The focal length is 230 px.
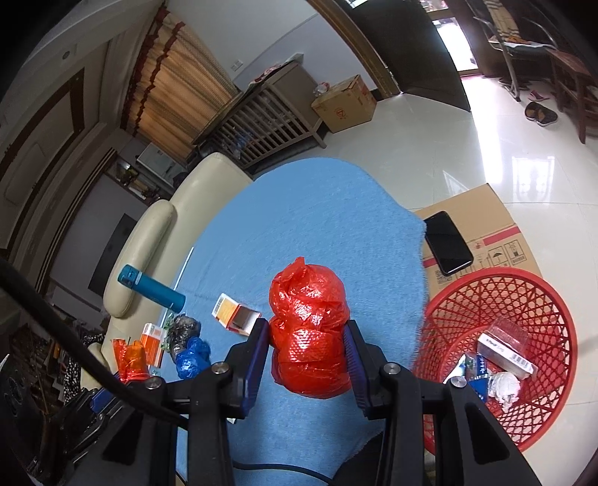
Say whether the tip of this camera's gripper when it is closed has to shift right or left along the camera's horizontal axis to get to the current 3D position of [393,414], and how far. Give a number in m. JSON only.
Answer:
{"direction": "right", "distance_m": 0.026}

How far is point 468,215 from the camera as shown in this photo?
39.0 cm

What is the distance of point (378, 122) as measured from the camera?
1.63 metres

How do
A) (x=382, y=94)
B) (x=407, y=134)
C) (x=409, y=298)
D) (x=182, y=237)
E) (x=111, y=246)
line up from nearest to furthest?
1. (x=409, y=298)
2. (x=182, y=237)
3. (x=407, y=134)
4. (x=382, y=94)
5. (x=111, y=246)

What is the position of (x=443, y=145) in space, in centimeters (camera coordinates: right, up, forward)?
(85.2, 72.0, 106.4)

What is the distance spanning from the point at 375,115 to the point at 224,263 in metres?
1.99

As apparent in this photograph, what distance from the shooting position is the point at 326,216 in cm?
39.6

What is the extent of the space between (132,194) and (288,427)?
5.01 metres

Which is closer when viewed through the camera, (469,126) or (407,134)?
(469,126)

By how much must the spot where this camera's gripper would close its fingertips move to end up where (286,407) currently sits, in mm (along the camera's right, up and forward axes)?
(-21, -144, 120)

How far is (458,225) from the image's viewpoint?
1.305ft

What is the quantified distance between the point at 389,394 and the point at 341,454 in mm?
198

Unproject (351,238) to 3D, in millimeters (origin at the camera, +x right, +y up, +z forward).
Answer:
(72, 38, 332)

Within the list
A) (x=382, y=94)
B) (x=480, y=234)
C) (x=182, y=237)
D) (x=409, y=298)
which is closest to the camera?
(x=409, y=298)

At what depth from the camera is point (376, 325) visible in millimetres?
240

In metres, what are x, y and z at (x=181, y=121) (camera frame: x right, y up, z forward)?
(-1.960, 2.318, 2.822)

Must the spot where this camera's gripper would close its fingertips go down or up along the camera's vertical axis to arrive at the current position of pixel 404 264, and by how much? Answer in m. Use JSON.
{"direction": "up", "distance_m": 0.037}

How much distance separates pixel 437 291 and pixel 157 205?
998mm

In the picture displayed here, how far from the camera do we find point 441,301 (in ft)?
0.82

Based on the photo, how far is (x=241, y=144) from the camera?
7.442 feet

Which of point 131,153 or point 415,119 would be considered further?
point 131,153

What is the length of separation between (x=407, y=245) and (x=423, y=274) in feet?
0.15

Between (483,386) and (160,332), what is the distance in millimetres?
812

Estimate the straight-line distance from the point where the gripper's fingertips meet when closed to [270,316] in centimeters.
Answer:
24.1

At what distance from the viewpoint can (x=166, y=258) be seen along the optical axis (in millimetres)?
827

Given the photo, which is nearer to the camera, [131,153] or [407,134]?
[407,134]

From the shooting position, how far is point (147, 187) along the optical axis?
3782 mm
